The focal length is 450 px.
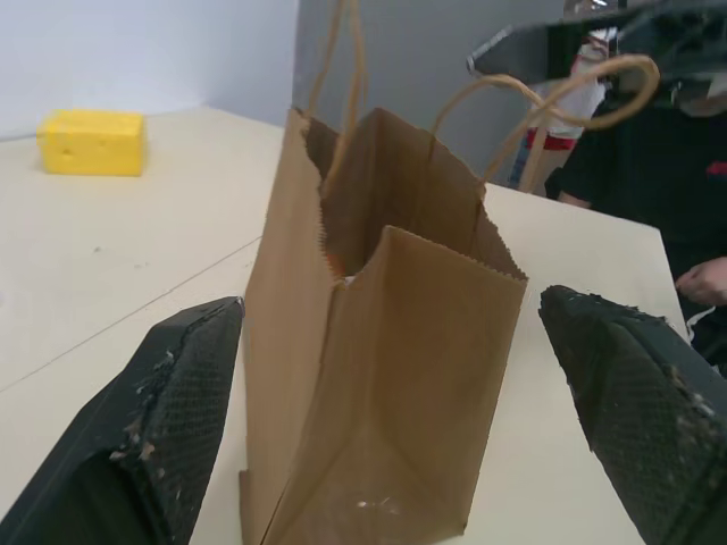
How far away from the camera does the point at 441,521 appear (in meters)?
0.19

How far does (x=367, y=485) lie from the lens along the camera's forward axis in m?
0.19

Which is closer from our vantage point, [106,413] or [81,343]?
[106,413]

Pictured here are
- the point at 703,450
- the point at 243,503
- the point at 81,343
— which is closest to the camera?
the point at 703,450

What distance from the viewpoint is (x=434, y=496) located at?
0.620ft

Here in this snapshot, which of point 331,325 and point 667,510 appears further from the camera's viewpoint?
point 331,325

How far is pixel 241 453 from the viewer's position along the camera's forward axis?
21.6 cm

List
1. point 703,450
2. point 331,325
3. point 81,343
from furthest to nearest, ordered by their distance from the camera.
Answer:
point 81,343 > point 331,325 > point 703,450

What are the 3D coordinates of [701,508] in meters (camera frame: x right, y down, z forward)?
(0.044, 0.031, 0.058)

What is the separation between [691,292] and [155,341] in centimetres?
100.2

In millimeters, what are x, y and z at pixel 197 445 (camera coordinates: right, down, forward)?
(-28, 28, 72)

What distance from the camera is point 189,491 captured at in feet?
0.23

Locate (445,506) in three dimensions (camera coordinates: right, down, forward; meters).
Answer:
(0.033, 0.099, 0.189)

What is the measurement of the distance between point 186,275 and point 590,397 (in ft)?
1.06

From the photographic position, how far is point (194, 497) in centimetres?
7.1

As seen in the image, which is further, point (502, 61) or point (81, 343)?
point (81, 343)

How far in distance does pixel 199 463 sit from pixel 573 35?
8.70 inches

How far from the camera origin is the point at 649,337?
70 millimetres

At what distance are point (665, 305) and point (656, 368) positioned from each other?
0.44m

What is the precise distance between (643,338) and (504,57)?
0.17 metres

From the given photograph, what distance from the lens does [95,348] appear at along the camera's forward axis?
0.28 m

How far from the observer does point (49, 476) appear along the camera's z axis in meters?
0.05

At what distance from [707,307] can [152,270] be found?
0.94 m
